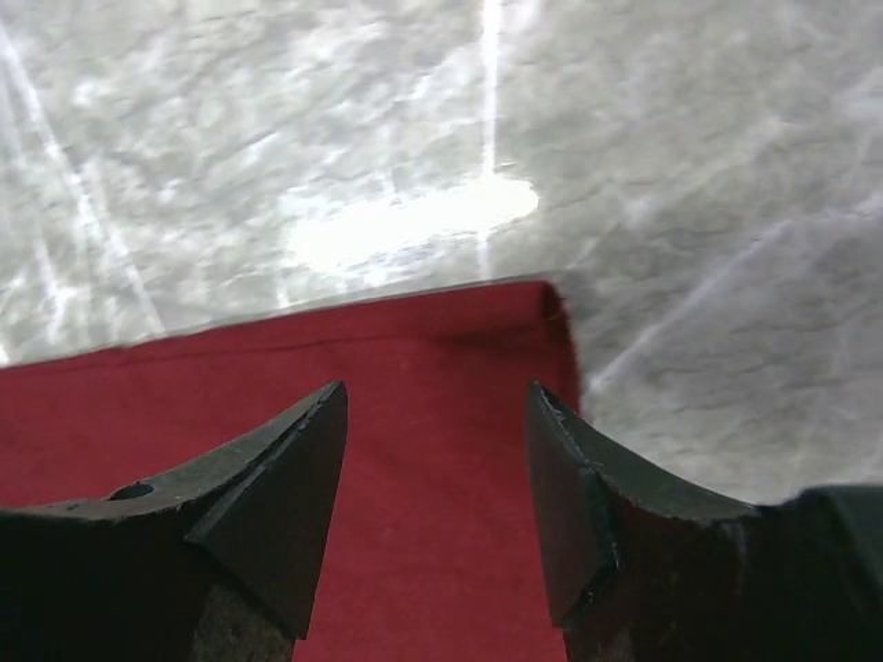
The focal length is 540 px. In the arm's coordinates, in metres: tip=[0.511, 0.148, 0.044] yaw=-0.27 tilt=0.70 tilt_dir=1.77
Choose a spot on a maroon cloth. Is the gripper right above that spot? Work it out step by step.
Maroon cloth: at (433, 578)
Going straight down, the gripper lands at: (466, 366)
Error right in the image ≈ -0.013 m
Error up in the image ≈ -0.087 m
Image right, in the arm's axes = (cos(yaw), sin(yaw)) = (cos(-0.27), sin(-0.27)) = (0.964, -0.267)
Image up, in the arm's axes = (-sin(yaw), cos(yaw)) = (0.267, 0.964)
Move = error right × image right + error up × image up = -0.013 × (0.964, -0.267) + (-0.087) × (0.267, 0.964) = (-0.036, -0.080) m
New position = tip + move = (0.511, 0.148) + (-0.036, -0.080) = (0.475, 0.068) m
Distance to move = √((-0.036)² + (-0.080)²) = 0.088 m
Lined up (within 0.02 m)? 0.088 ≥ 0.02, so no
